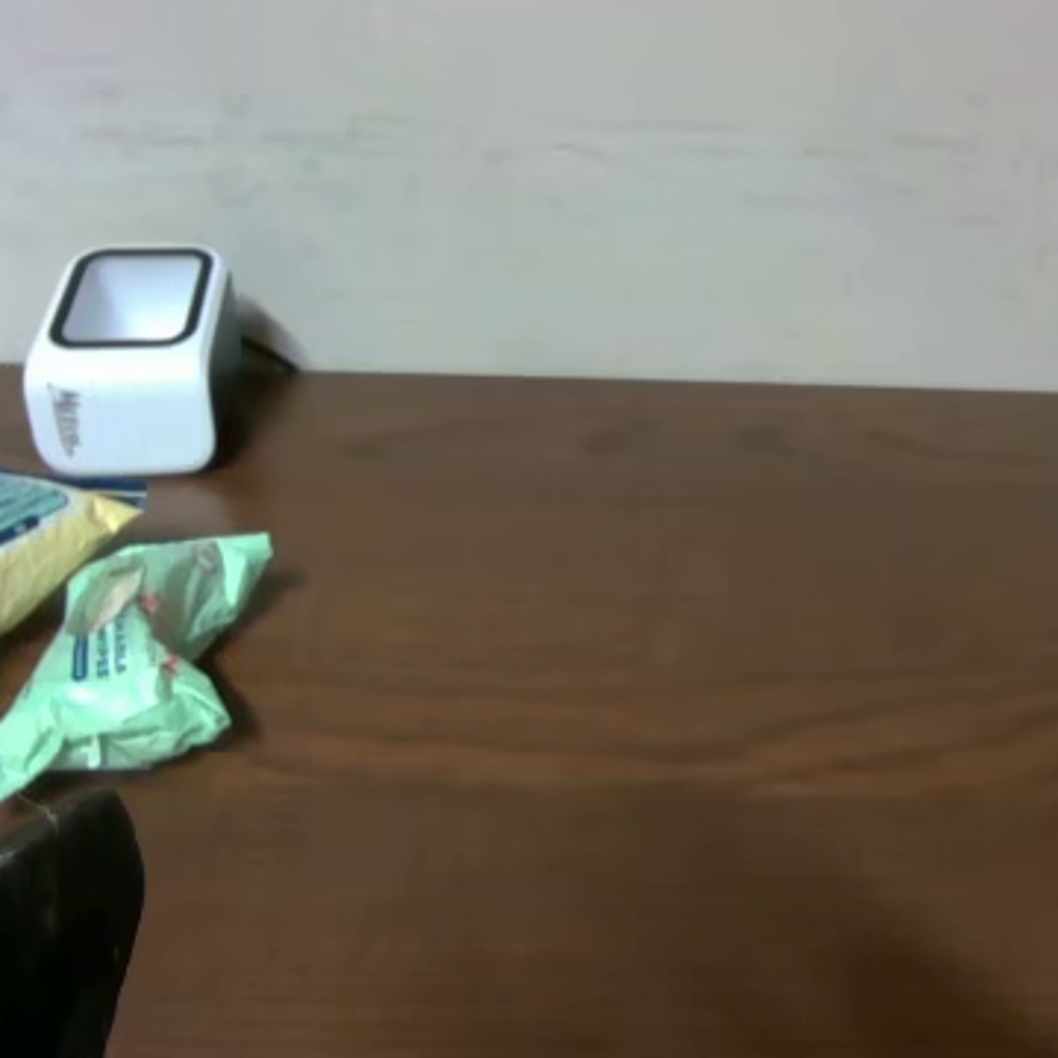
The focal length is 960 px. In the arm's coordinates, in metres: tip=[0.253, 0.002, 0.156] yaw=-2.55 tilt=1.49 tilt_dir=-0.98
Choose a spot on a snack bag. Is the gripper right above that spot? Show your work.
Snack bag: at (119, 706)
Going straight down, the gripper lands: below the image
Error right in the image ≈ -0.156 m
Error up in the image ≈ 0.168 m
Image right, in the arm's axes = (cos(yaw), sin(yaw)) = (cos(-2.55), sin(-2.55)) = (-0.830, -0.558)
Image up, in the arm's axes = (-sin(yaw), cos(yaw)) = (0.558, -0.830)
Move = error right · image right + error up · image up = -0.156 · (-0.830, -0.558) + 0.168 · (0.558, -0.830) = (0.223, -0.052) m
Goal = tip + move = (0.253, 0.002) + (0.223, -0.052) = (0.476, -0.050) m
Distance to move = √(0.223² + (-0.052)²) = 0.229 m
Lined up (within 0.02 m)? 0.229 ≥ 0.02, so no
